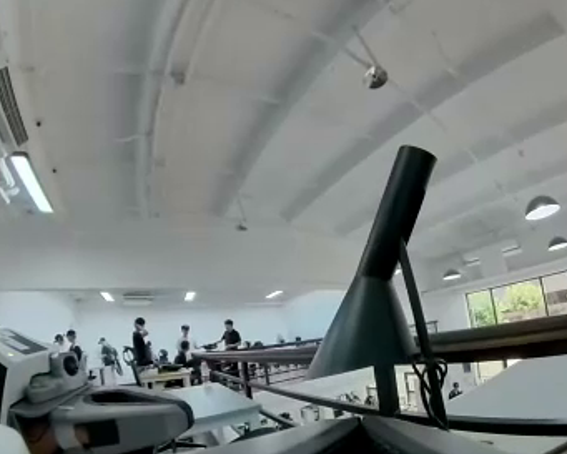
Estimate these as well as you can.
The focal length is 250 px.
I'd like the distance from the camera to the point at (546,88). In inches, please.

Looks like 89.7 in.

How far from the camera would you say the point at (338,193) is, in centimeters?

536.5 cm from the camera.

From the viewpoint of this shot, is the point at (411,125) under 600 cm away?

yes

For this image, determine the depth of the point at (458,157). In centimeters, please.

I'd estimate 401.1 cm.

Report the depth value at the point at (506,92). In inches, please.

That's 101.6 in.

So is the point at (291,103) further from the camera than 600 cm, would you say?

no

